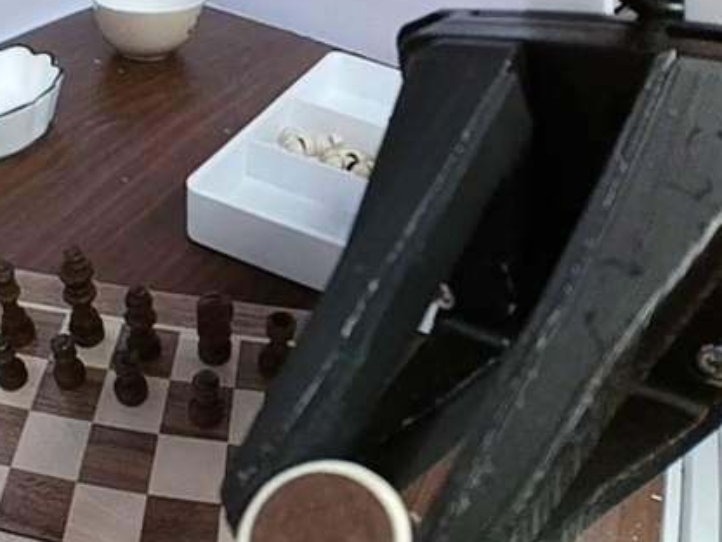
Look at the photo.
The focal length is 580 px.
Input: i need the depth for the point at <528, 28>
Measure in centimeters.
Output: around 9.1 cm
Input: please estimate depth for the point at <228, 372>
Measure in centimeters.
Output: around 27.1 cm
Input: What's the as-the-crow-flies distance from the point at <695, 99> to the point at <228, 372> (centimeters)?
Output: around 24.4 cm
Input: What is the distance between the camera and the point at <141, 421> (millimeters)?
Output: around 241 mm
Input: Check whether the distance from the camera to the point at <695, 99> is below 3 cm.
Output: no
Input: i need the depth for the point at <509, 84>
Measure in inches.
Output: around 3.3 in
